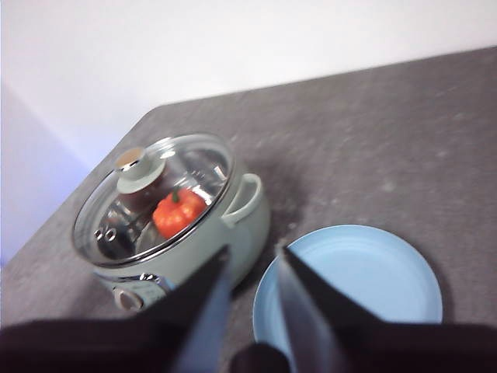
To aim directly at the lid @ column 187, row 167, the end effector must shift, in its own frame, down.
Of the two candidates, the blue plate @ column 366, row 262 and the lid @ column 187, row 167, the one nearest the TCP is the blue plate.
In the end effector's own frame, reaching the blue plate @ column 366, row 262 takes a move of 0.134 m to the right, 0.163 m down and 0.239 m forward.
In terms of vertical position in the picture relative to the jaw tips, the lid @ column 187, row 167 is further up.
